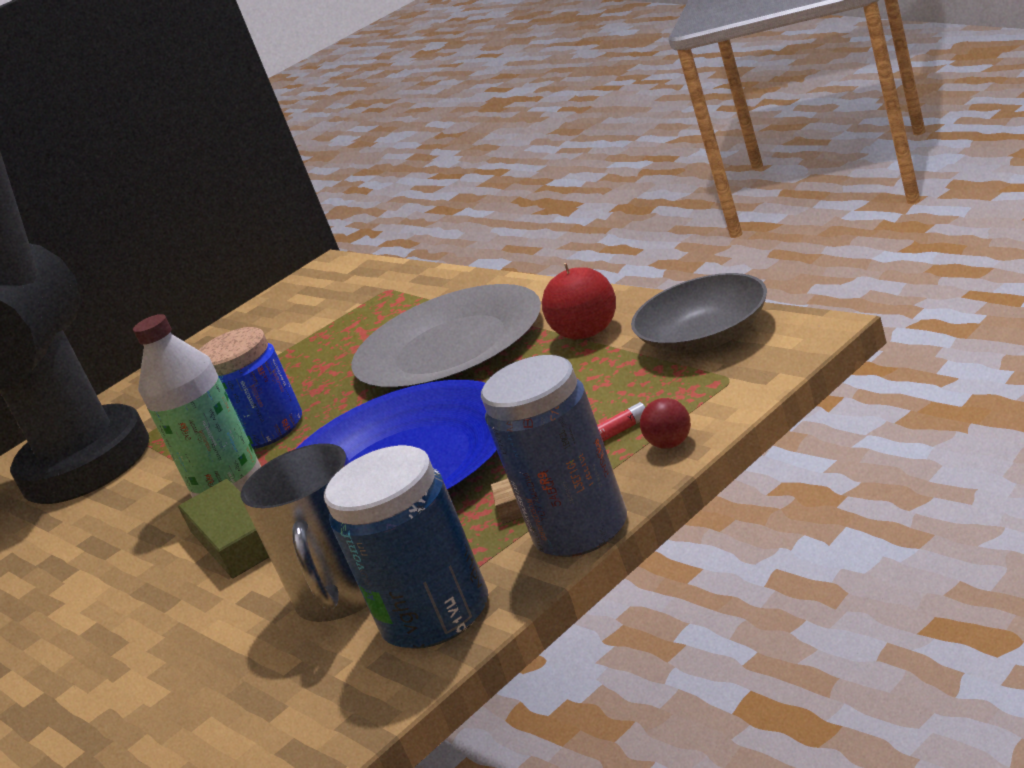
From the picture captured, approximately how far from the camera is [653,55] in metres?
4.638

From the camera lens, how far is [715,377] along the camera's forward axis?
123.8cm

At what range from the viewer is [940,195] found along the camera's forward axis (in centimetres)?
305.3

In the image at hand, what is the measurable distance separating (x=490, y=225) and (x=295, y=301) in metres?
2.077

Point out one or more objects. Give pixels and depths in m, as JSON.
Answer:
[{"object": "jar", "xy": [406, 547], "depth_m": 0.990}, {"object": "ball", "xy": [665, 423], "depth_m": 1.138}]

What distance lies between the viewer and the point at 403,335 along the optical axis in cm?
151.1

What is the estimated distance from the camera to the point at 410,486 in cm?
98.4

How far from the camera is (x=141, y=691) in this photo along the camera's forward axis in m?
1.105

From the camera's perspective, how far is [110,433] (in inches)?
57.76

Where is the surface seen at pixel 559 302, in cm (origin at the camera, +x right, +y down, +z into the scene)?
(4.3, -7.5, 135.1)

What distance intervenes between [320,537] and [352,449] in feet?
0.852

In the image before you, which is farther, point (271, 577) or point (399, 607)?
point (271, 577)

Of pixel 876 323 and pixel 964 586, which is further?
pixel 964 586

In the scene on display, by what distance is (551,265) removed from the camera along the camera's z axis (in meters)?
3.408

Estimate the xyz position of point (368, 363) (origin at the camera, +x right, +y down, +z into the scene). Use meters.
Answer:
(-0.142, -0.020, 1.466)

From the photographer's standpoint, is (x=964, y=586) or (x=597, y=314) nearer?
(x=597, y=314)

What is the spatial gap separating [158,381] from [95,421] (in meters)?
0.215

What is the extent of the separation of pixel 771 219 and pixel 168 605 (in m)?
2.259
